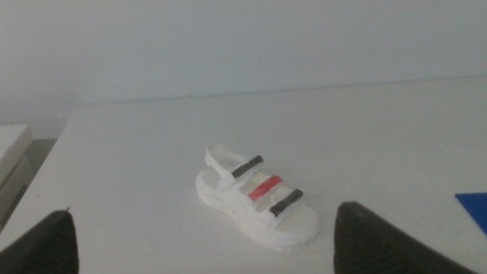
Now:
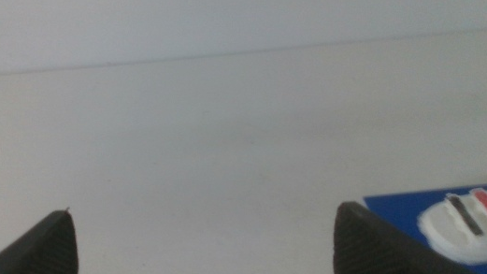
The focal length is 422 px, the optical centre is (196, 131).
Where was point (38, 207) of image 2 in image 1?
[120, 193]
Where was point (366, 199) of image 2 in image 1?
[459, 197]
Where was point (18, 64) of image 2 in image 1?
[110, 93]
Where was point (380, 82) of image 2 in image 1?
[467, 108]
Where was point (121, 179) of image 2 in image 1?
[199, 175]
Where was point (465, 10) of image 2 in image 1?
out of view
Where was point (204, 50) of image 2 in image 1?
[279, 84]
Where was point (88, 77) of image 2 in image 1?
[170, 104]
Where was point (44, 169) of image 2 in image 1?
[127, 167]
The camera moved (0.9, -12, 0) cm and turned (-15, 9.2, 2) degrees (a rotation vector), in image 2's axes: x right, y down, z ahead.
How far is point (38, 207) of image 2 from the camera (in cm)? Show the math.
In image 1: (120, 193)
Lens distortion: small
With the camera's turn undone = (120, 193) rotated by (15, -9.2, -2) degrees = (48, 86)
Parallax in y = 86 − 207 = -121 px
Pixels from centre = 86 − 131 = -45 px
Depth = (focal length × move down − pixels from centre × move ahead) ÷ parallax = (422 × (-12) − (-45) × 0) ÷ (-121) = (-5064 − 0) ÷ (-121) = -5064 ÷ (-121) = 41.9 cm
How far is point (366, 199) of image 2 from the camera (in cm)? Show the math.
In image 1: (459, 197)
Lens distortion: small
With the camera's turn undone = (459, 197) rotated by (15, -9.2, -2) degrees = (372, 77)
Parallax in y = 77 − 199 = -122 px
Pixels from centre = 77 − 131 = -54 px
Depth = (focal length × move down − pixels from centre × move ahead) ÷ parallax = (422 × (-12) − (-54) × 0) ÷ (-122) = (-5064 − 0) ÷ (-122) = -5064 ÷ (-122) = 41.5 cm
